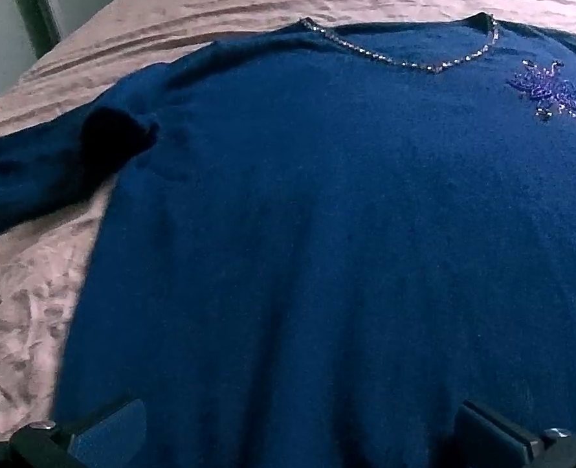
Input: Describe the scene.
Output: A dark blue garment with a beaded neckline is spread out on a pinkish, wrinkled cloth surface. A sleeve extends to the left, and a purple beaded decoration sits near the right edge. Parts of the gripper show in the two lower corners.
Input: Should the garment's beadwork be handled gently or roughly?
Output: Gently
Input: What is the Euclidean distance between the blue sweater seen at column 410, row 216 and the beaded flower seen at column 549, row 90? [inches]
Output: 8.1
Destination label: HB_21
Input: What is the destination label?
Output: HB_21
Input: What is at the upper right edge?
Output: A purple beaded decoration
Input: So how far away from us is the blue sweater seen at column 410, row 216 in this picture? [inches]
Output: 8.8
